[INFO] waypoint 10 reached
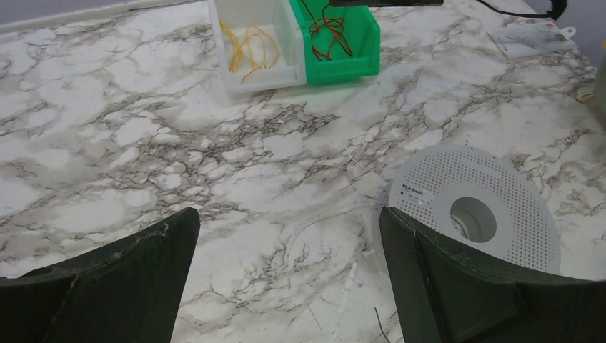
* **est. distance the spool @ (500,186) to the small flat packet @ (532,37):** 0.451 metres.
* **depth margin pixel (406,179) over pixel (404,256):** 0.245 metres.
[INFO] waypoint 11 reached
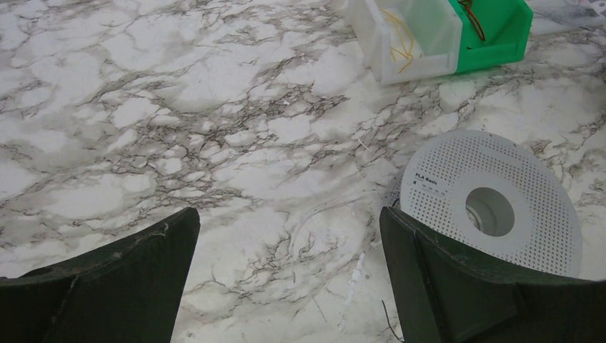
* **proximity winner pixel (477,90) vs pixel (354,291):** Pixel (354,291).
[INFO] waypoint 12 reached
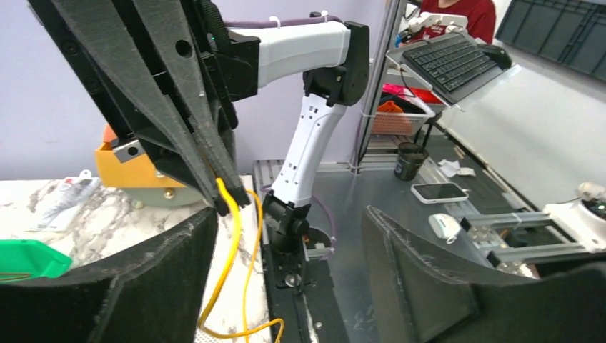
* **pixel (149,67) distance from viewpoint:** 0.147 metres.
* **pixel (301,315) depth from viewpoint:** 0.549 metres.
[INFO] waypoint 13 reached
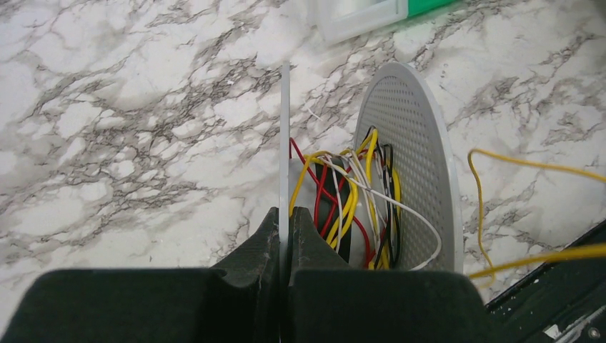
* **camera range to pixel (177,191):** 0.376 metres.
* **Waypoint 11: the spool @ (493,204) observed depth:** 0.353 metres.
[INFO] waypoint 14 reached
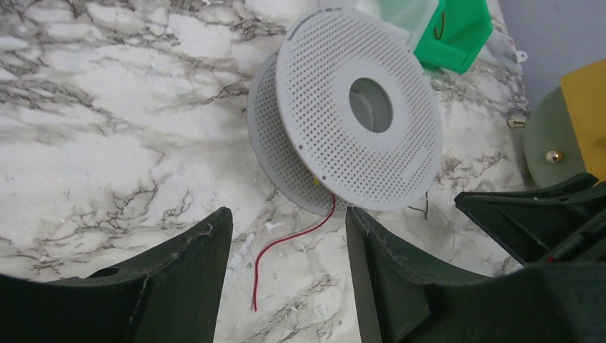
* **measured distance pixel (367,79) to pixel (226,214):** 0.216 metres.
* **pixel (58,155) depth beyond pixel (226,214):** 0.076 metres.
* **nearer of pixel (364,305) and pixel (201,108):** Pixel (364,305).
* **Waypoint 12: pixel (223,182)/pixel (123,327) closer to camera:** Pixel (123,327).
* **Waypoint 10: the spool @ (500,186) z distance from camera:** 0.371 metres.
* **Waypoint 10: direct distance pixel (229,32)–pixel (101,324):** 0.546 metres.
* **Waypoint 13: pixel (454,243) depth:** 0.111 metres.
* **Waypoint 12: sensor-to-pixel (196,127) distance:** 0.143 metres.
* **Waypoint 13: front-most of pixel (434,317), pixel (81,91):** Pixel (434,317).
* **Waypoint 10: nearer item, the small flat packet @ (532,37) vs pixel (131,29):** Pixel (131,29).
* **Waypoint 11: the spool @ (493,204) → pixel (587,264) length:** 0.161 metres.
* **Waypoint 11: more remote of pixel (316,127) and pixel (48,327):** Pixel (316,127).
